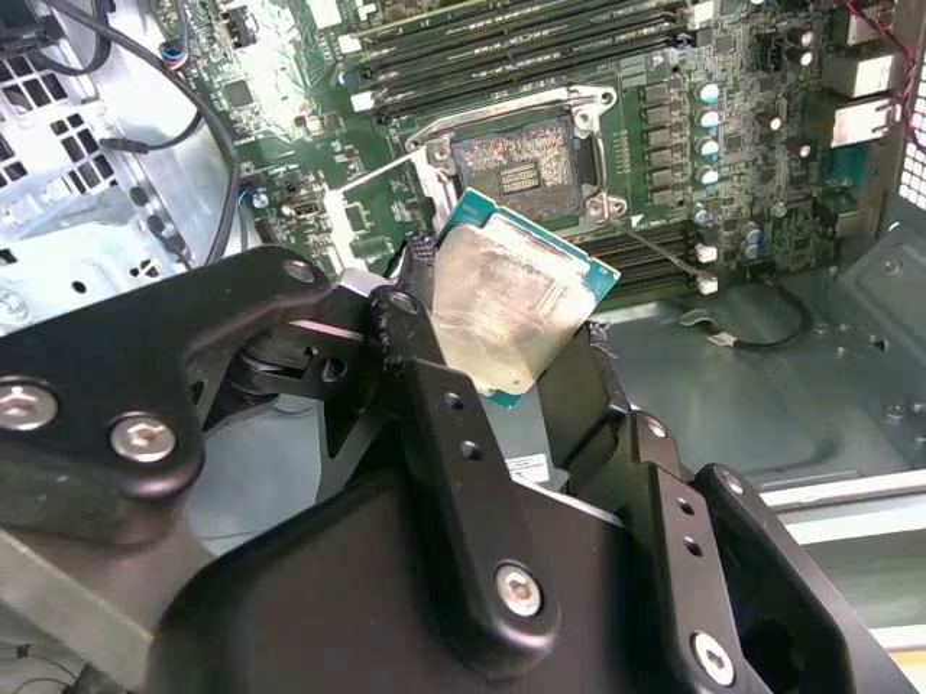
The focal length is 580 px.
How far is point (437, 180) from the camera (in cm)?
28.5
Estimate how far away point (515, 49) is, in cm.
25.5
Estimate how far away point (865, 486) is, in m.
0.204
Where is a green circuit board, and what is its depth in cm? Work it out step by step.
Pixel: (326, 87)
Edges: (239, 148), (867, 148)
Span in the image = 867 - 239 = 628 px
Actual span ≈ 30.2 cm
Distance from the camera = focal length × actual span / span in the image = 580 × 30.2 / 628 = 27.9 cm
